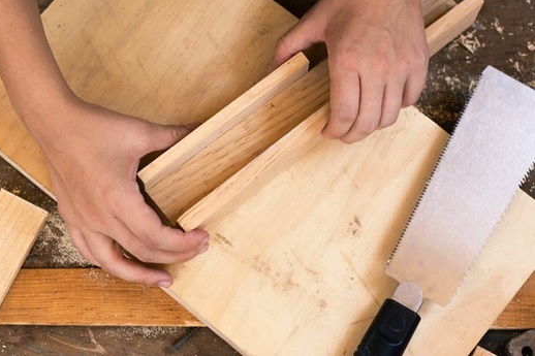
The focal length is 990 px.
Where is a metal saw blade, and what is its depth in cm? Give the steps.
Position in the image: (469, 188)
Edge pixels: (419, 287), (518, 83)
Span in the image = √((518 − 419)² + (287 − 83)²) = 227 px
Actual span ≈ 23.0 cm
Distance = focal length × actual span ÷ span in the image = 990 × 23.0 ÷ 227 = 100.3 cm
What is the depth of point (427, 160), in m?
1.044
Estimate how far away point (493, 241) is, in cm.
102.3
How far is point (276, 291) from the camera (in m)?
1.005
